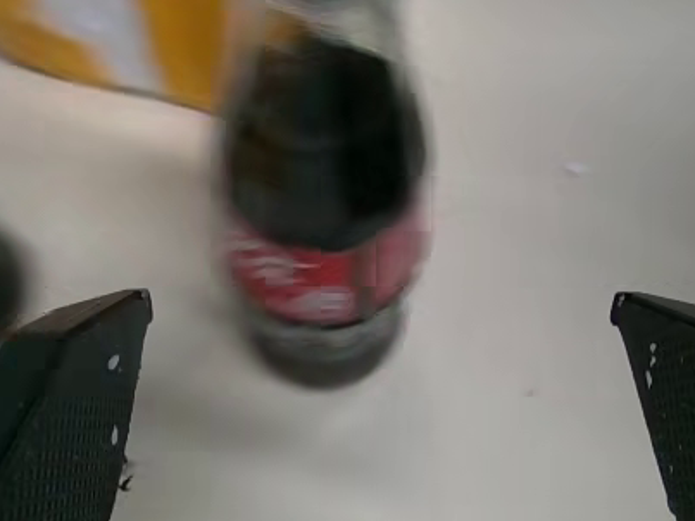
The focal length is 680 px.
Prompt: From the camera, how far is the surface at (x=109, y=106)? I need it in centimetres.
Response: 28.2cm.

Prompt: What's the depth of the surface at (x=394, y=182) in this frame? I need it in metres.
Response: About 0.155m.

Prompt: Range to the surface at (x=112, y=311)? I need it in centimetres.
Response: About 8.8cm.

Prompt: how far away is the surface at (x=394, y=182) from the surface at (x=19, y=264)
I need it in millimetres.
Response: approx 160mm

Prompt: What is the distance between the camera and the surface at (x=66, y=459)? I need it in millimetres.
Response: Approximately 71mm.

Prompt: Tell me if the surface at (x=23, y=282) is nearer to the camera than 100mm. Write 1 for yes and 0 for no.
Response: 0

